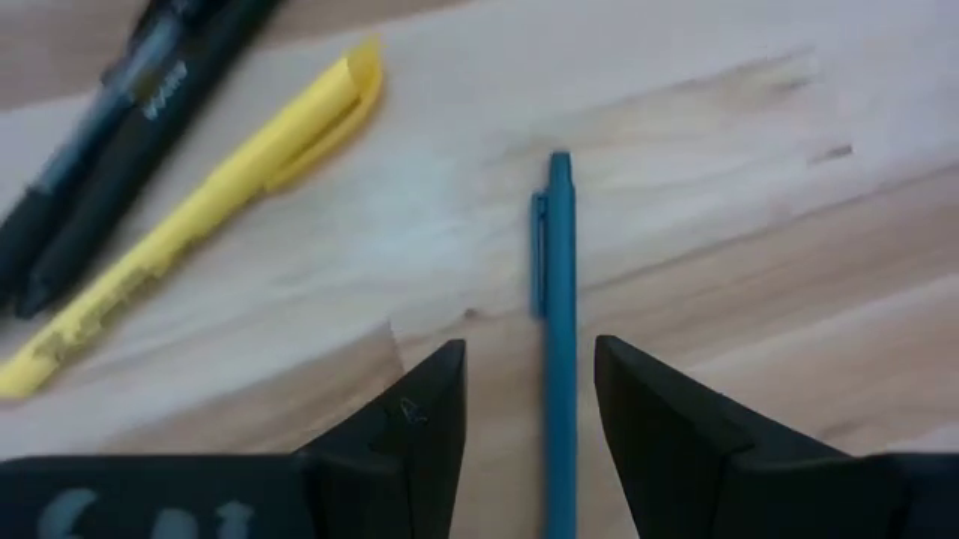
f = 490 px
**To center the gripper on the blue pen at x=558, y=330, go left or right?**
Hmm, right.

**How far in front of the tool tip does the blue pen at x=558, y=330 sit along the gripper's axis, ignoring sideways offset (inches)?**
1.3 inches along the approach axis.

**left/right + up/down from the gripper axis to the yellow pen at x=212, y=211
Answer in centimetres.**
The gripper should go 8.7 centimetres left and 2.5 centimetres up.

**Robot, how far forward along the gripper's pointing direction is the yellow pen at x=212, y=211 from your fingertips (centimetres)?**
Approximately 3.6 centimetres.

